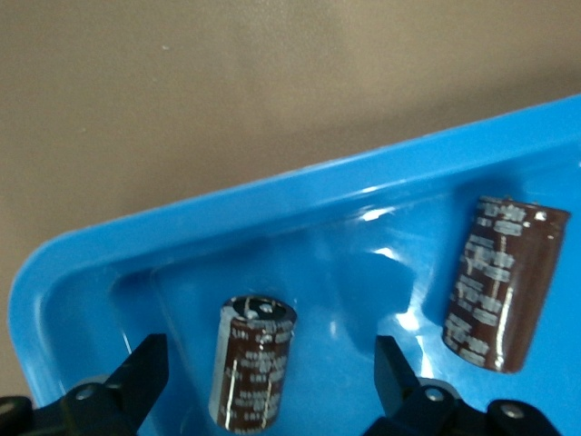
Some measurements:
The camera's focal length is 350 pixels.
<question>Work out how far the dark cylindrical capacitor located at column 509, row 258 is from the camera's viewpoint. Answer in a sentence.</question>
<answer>From the viewpoint of this photo, the dark cylindrical capacitor located at column 509, row 258 is 0.120 m away.</answer>
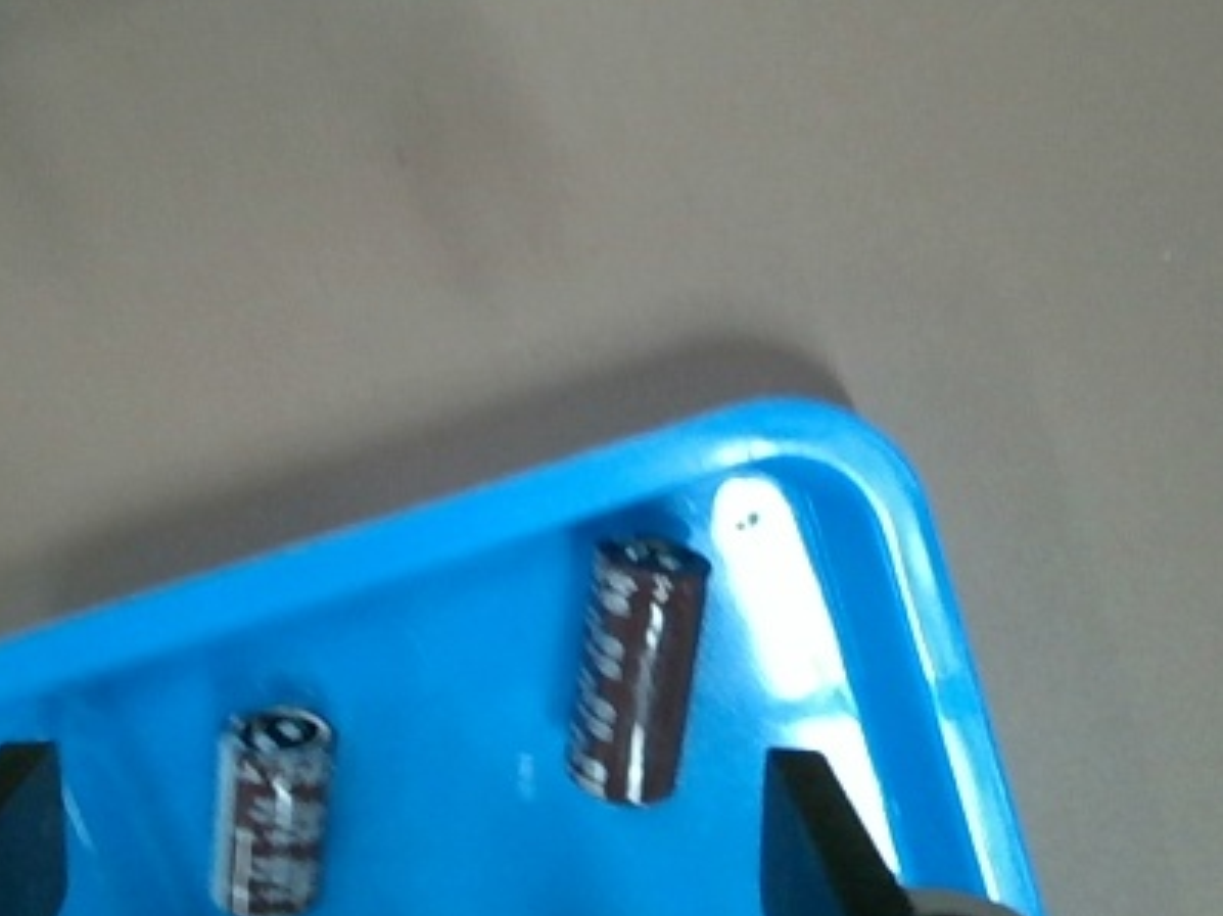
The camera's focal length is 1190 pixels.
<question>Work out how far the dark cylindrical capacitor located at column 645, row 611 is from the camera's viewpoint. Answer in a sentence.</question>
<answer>From the viewpoint of this photo, the dark cylindrical capacitor located at column 645, row 611 is 0.284 m away.</answer>
